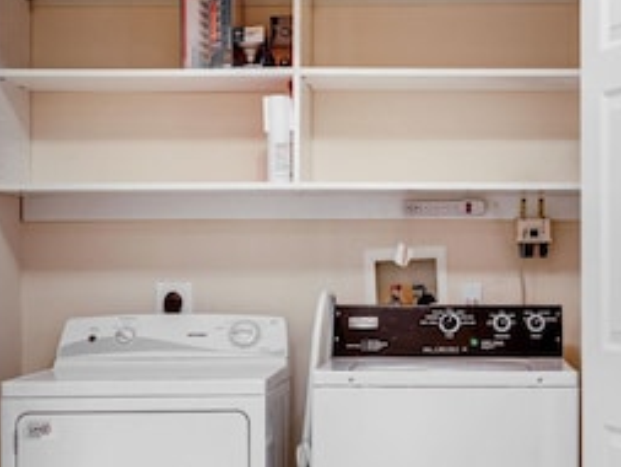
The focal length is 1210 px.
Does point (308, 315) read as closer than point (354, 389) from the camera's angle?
No

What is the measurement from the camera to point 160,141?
365cm

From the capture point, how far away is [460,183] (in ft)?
11.6

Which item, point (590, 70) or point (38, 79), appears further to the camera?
point (38, 79)

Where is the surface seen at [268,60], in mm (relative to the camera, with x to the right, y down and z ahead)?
(-119, -489, 3469)

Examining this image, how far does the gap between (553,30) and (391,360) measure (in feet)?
3.64

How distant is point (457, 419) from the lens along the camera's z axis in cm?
291

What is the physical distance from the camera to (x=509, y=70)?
3388 mm

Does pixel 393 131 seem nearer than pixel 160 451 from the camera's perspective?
No

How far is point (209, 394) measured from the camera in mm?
2969

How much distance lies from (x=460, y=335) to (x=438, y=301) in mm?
230

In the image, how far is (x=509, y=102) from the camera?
3603mm

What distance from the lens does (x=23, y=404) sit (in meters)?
2.97

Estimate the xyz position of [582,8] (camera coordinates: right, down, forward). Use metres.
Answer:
(0.64, -0.52, 2.89)

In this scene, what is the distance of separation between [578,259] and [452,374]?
2.70 feet

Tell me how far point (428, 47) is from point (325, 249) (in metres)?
0.67

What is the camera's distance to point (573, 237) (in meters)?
3.56

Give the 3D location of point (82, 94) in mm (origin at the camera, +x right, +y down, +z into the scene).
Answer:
(-684, -413, 3644)

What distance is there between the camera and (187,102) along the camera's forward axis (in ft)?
12.0

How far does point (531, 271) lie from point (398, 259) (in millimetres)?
391

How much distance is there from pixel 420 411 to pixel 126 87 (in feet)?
4.32
